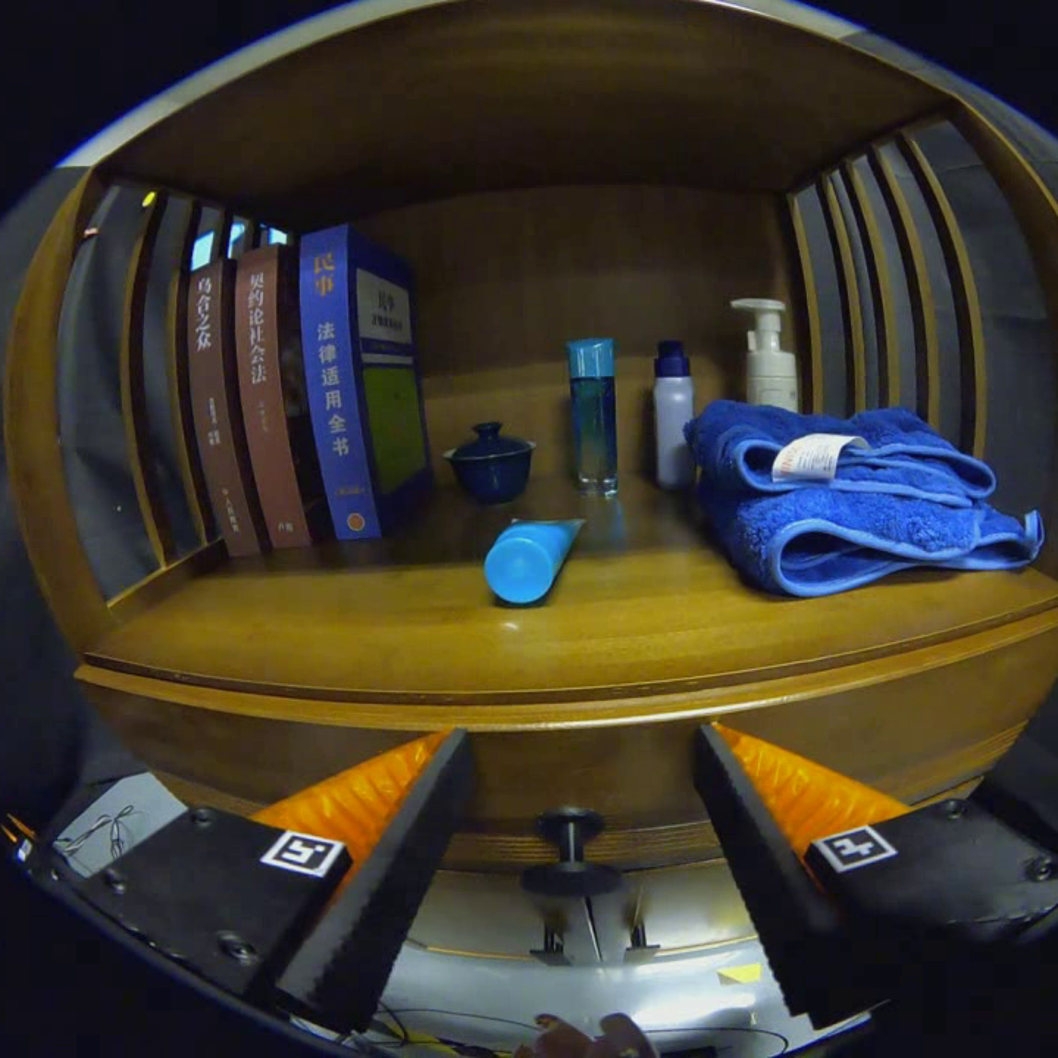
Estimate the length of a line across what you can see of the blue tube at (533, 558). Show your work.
True size ~ 3.4 cm
Edges: (495, 542), (561, 571)
Size in pixels = sqrt((561 - 495)**2 + (571 - 542)**2) = 72 px
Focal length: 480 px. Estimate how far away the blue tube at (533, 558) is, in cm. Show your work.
Distance from the camera = focal length * true size / size in pixels = 480 * 3.4 / 72 = 22.7 cm
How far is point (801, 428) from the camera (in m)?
0.259
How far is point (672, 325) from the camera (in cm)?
43.9
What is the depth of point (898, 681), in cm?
13.8
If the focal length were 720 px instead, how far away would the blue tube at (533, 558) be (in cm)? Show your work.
Distance from the camera = focal length * true size / size in pixels = 720 * 3.4 / 72 = 34.0 cm
